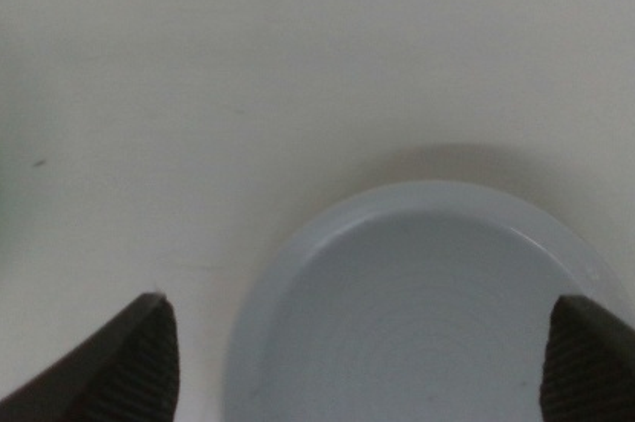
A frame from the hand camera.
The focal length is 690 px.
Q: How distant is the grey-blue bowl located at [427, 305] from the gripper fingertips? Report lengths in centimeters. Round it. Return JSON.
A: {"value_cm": 20}
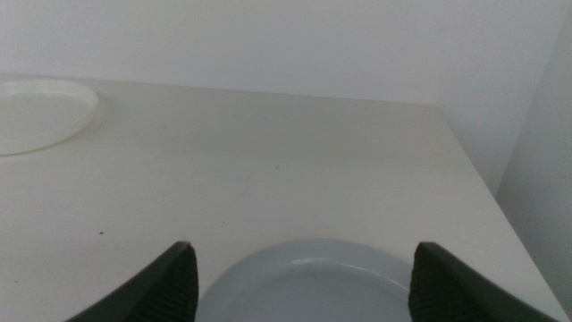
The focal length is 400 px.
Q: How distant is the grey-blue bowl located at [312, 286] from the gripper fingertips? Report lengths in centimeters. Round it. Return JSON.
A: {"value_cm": 19}
